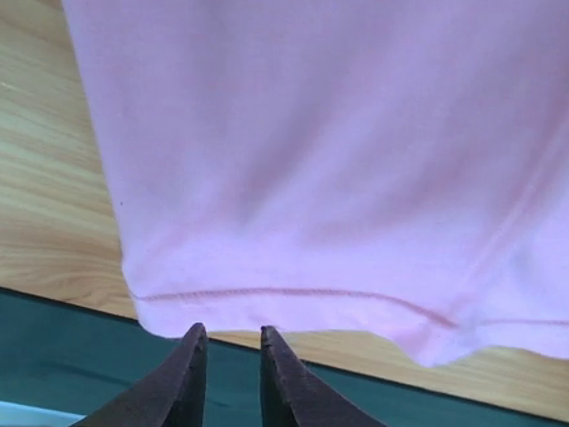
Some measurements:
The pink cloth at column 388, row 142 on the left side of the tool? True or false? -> false
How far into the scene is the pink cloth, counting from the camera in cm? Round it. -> 14
